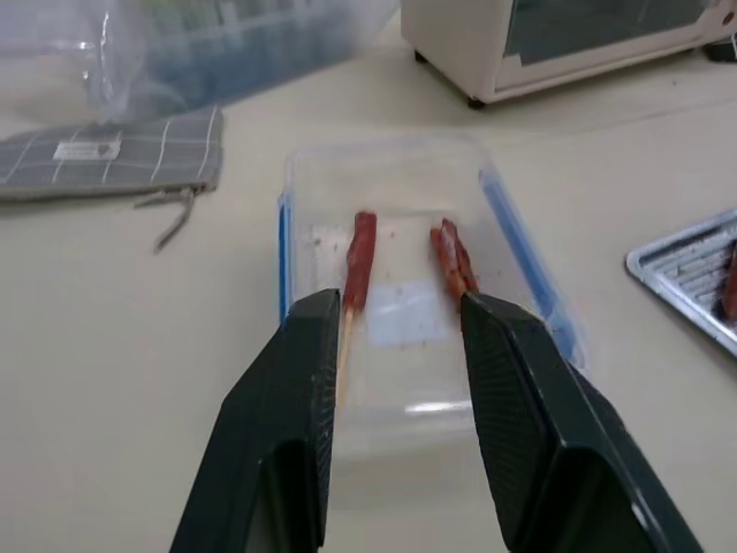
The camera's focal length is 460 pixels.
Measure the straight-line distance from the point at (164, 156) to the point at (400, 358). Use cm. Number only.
29.6
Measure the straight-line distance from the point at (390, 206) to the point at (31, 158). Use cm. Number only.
33.2
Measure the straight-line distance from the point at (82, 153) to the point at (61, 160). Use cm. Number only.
1.8
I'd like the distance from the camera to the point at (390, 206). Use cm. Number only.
36.1
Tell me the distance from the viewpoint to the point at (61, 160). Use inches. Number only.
16.1
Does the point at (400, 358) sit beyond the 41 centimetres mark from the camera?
no
